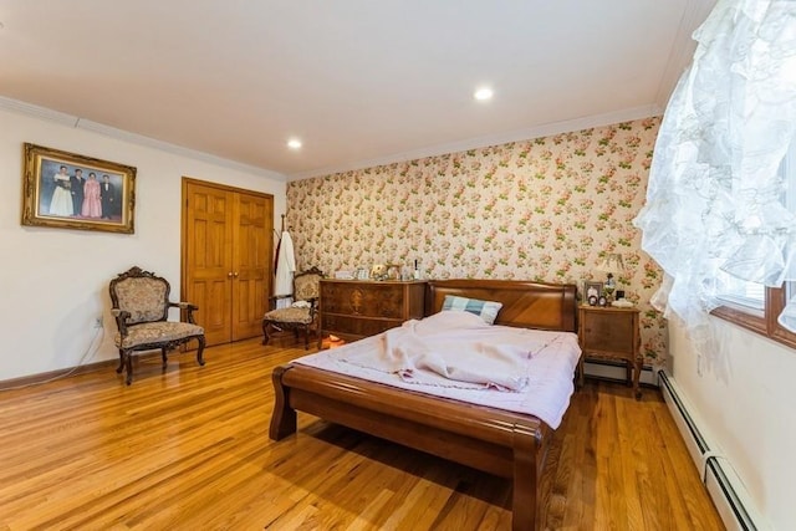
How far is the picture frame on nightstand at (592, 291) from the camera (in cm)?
318.6
